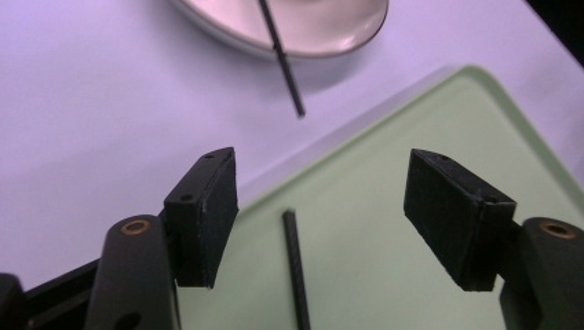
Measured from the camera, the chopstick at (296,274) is 0.158m away.
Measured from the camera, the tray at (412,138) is 0.227m away.
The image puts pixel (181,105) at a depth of 0.173m.
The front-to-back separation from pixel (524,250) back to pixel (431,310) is 0.120m.
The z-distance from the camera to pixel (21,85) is 0.148m.
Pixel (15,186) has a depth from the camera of 0.133m.
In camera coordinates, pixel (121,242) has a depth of 0.062m.
